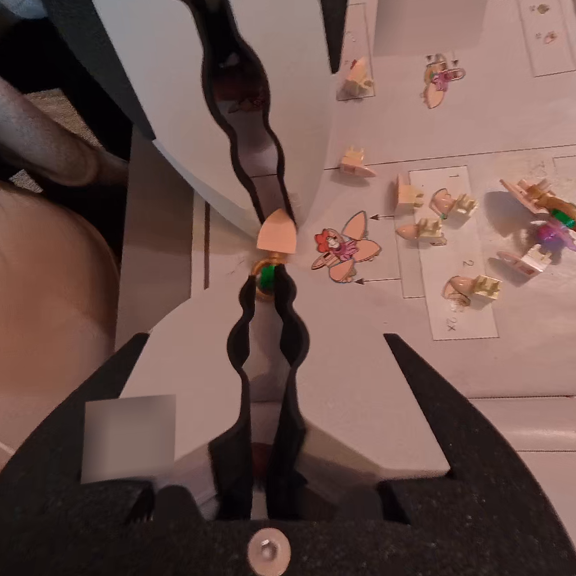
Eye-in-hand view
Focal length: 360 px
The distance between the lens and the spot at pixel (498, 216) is 15.5 cm.
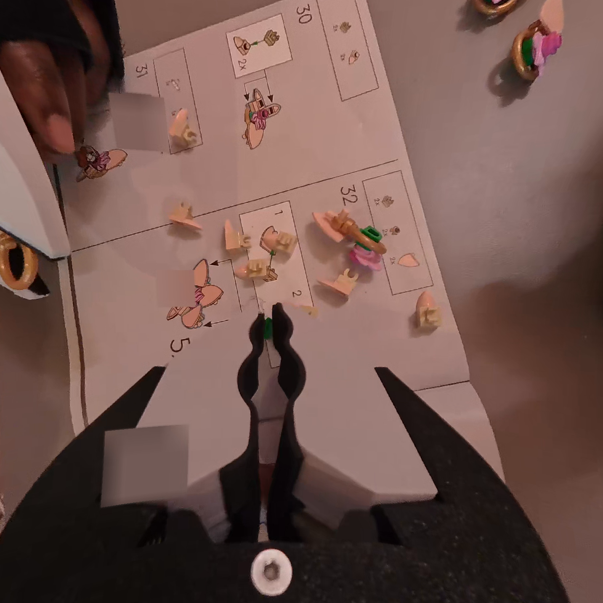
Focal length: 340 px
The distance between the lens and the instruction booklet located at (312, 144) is 17.0 cm.
